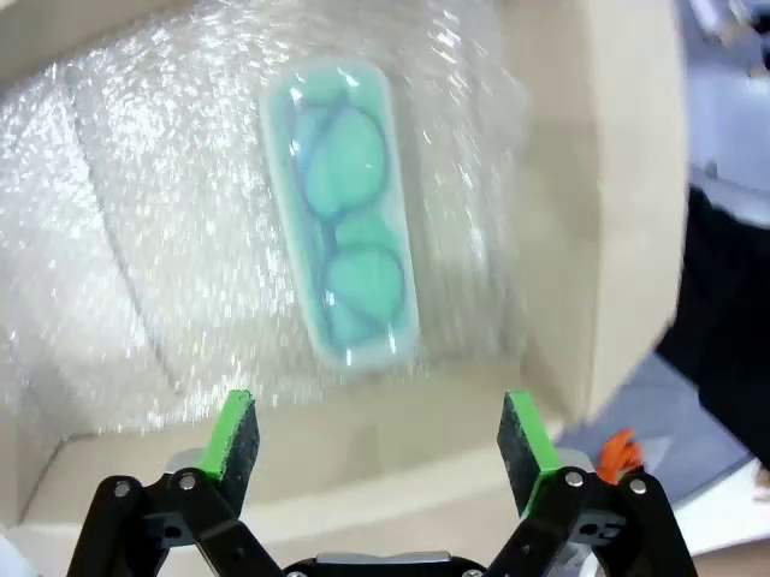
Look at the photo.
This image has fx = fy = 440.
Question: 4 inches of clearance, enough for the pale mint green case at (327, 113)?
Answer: Yep

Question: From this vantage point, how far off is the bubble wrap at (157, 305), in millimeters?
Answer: 250 millimeters

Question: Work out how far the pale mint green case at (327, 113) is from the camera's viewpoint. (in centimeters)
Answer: 21.8 centimeters

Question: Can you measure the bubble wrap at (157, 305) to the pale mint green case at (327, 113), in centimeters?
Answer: 15.4 centimeters

